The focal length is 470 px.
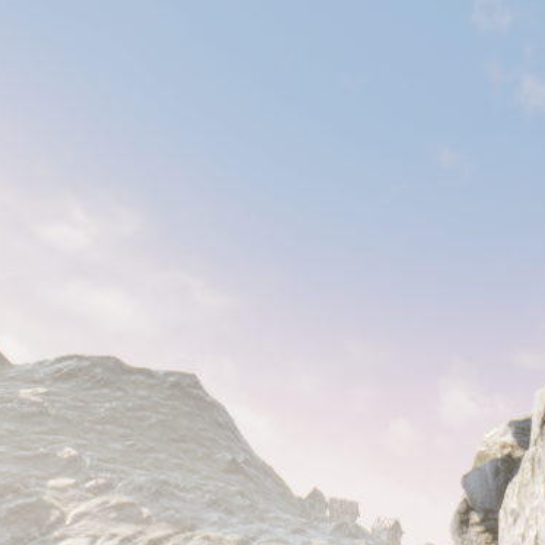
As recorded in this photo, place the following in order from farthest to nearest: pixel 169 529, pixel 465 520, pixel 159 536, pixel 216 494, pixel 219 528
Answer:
1. pixel 216 494
2. pixel 219 528
3. pixel 169 529
4. pixel 159 536
5. pixel 465 520

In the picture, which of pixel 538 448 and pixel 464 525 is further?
pixel 464 525

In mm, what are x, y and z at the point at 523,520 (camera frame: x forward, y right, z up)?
(18707, 10280, -9950)

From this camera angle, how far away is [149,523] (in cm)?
6274

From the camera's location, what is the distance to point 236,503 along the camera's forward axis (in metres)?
82.5

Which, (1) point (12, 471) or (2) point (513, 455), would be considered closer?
(2) point (513, 455)

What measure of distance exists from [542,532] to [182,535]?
4982 centimetres

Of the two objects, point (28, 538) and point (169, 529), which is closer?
point (28, 538)

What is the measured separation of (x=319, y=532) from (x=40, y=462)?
44.5 metres

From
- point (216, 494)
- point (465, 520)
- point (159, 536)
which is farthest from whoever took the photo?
point (216, 494)

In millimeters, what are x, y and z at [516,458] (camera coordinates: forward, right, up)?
(23740, 12785, -9521)

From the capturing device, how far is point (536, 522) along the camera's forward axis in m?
17.4

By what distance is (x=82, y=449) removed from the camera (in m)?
84.7

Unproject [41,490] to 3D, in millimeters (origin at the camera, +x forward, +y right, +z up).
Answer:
(64035, -27982, -26629)

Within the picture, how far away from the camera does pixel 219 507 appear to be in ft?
253

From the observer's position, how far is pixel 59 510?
60.4 metres

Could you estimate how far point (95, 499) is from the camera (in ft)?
220

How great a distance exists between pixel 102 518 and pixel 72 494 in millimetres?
7581

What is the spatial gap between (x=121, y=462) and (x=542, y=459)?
7997cm

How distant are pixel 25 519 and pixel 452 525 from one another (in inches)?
1871

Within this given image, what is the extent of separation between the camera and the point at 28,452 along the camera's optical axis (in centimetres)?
7728

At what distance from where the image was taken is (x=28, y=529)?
54301mm

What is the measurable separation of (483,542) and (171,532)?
45.3 m
